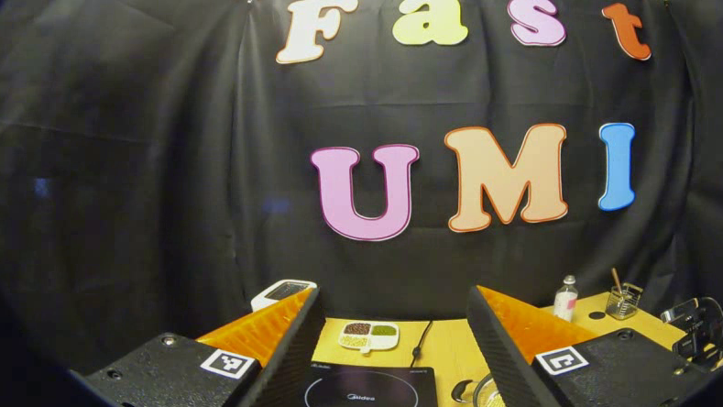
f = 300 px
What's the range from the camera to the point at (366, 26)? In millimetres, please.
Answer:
727 millimetres
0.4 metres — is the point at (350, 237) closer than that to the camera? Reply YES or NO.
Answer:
NO
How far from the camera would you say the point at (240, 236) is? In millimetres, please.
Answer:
866 millimetres
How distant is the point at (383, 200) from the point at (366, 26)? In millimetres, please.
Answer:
591 millimetres
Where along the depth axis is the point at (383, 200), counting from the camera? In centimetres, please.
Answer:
76.8 centimetres
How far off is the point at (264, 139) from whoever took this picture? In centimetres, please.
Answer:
83.0 centimetres
